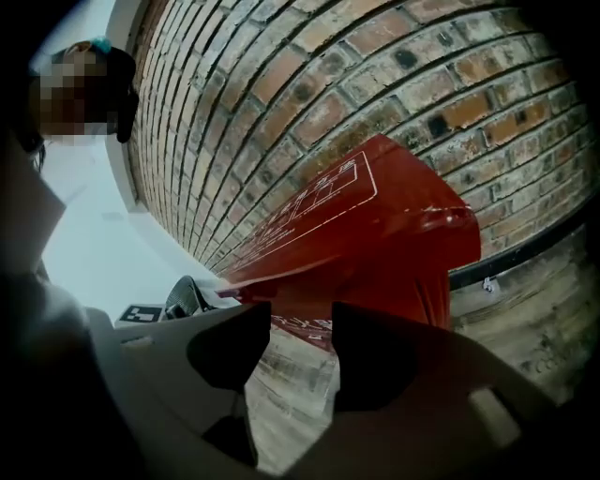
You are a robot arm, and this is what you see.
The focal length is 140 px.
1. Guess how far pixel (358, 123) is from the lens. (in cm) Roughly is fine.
19 cm.
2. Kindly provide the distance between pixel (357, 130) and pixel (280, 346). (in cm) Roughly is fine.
Estimated: 98 cm.
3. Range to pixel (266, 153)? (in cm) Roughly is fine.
28 cm.
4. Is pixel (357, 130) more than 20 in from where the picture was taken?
no
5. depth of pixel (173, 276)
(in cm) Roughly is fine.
Roughly 90 cm from the viewpoint.
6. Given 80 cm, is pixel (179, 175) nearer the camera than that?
yes
